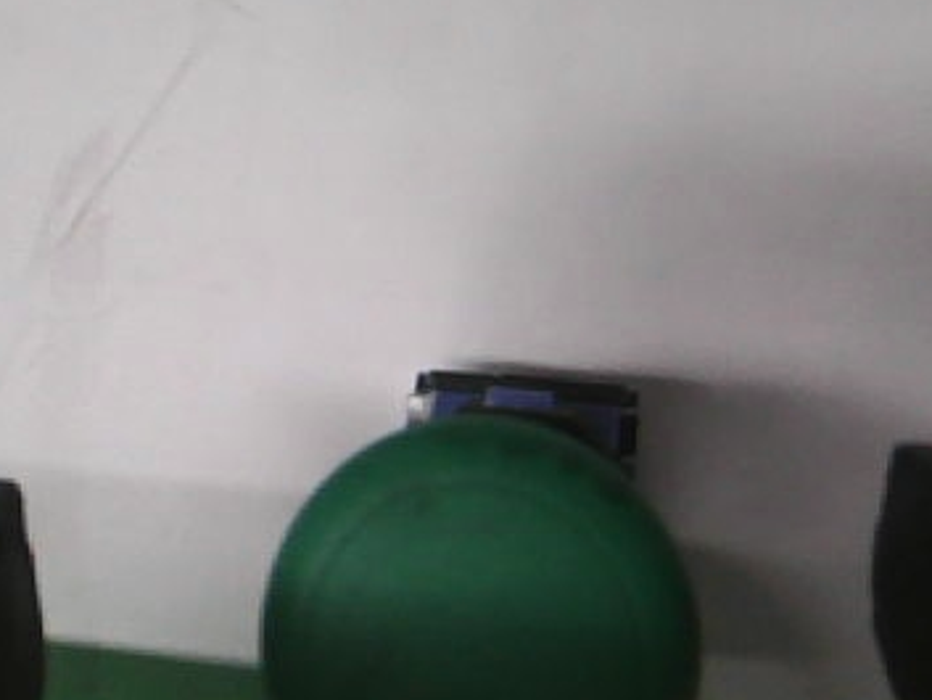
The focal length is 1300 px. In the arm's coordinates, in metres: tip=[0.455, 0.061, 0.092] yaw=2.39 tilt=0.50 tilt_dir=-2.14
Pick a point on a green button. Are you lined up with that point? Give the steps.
Green button: pixel (484, 622)
Where the gripper would land: (477, 561)
Offset right in the image ≈ 0.001 m
Offset up in the image ≈ -0.005 m
Image right, in the arm's axes = (cos(yaw), sin(yaw)) = (cos(2.39), sin(2.39)) = (-0.731, 0.683)
Image up, in the arm's axes = (-sin(yaw), cos(yaw)) = (-0.683, -0.731)
Move = offset right * image right + offset up * image up = 0.001 * (-0.731, 0.683) + (-0.005) * (-0.683, -0.731) = (0.003, 0.004) m
Target = tip + move = (0.455, 0.061) + (0.003, 0.004) = (0.458, 0.065) m
Distance to move = sqrt(0.003^2 + 0.004^2) = 0.005 m
Lined up (within 0.02 m)? 0.005 < 0.02, so yes
